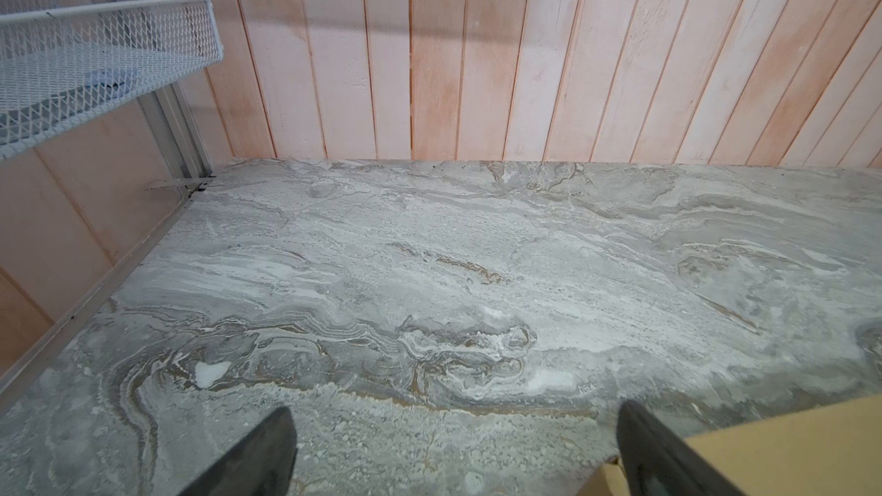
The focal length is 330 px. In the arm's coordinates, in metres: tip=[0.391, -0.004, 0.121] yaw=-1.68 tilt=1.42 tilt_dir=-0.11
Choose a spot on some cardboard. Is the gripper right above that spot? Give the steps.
Cardboard: at (840, 459)
Spot straight below the gripper: below the picture
Error right in the picture ≈ 0.186 m
Error up in the picture ≈ 0.018 m
Picture right, in the arm's axes = (cos(yaw), sin(yaw)) = (cos(-1.68), sin(-1.68)) = (-0.109, -0.994)
Picture up, in the arm's axes = (-sin(yaw), cos(yaw)) = (0.994, -0.109)
Move = error right · picture right + error up · picture up = 0.186 · (-0.109, -0.994) + 0.018 · (0.994, -0.109) = (-0.002, -0.187) m
Goal = tip + move = (0.391, -0.004) + (-0.002, -0.187) = (0.389, -0.191) m
Length of the move = √((-0.002)² + (-0.187)²) = 0.187 m
Lined up (within 0.02 m)? 0.187 ≥ 0.02, so no
